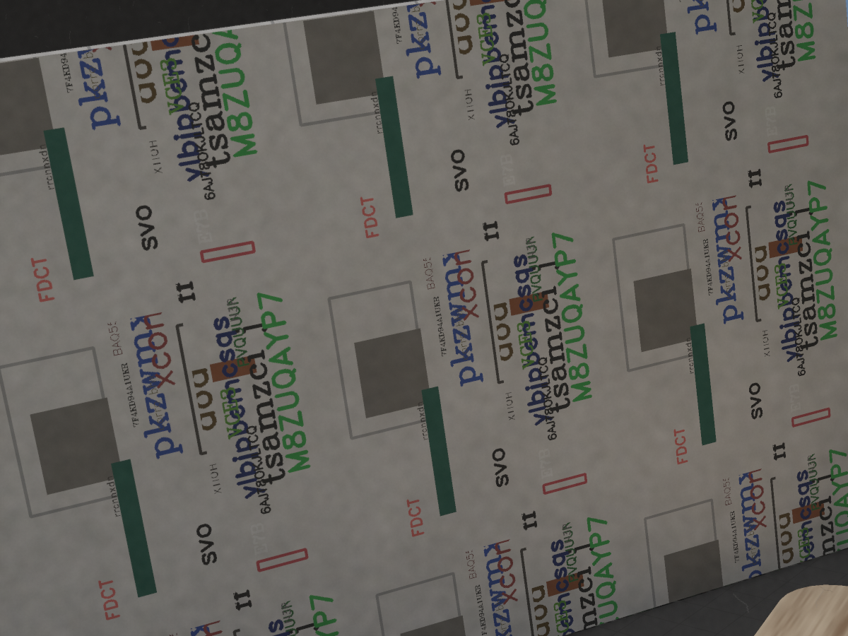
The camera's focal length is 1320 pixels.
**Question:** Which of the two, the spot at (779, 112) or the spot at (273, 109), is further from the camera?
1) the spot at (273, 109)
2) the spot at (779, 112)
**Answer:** 2

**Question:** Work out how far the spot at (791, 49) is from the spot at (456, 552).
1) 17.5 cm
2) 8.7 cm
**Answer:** 1

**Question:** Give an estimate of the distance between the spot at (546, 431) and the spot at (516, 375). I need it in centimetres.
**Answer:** 1.9 cm

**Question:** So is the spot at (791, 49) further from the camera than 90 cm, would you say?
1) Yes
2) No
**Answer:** 2

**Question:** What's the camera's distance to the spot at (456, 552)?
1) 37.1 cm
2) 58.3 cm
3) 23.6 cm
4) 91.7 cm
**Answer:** 1

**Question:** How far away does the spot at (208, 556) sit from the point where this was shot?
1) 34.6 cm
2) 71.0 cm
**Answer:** 1

